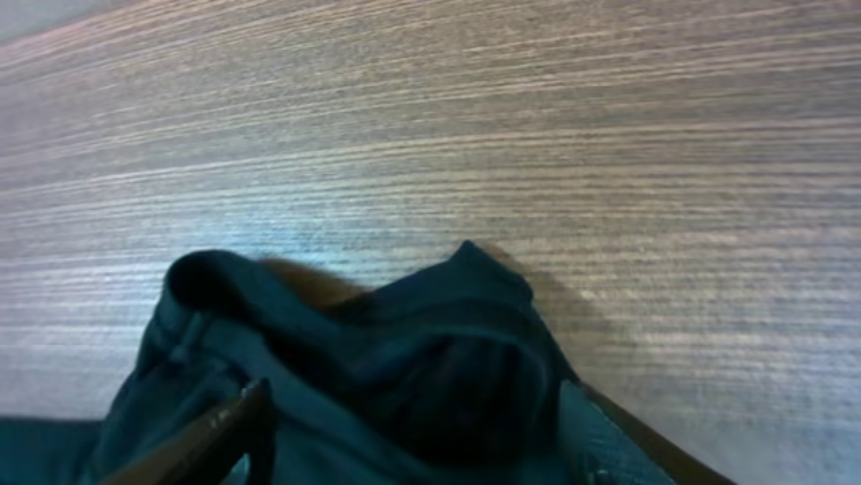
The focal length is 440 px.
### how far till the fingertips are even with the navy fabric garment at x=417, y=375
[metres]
0.029

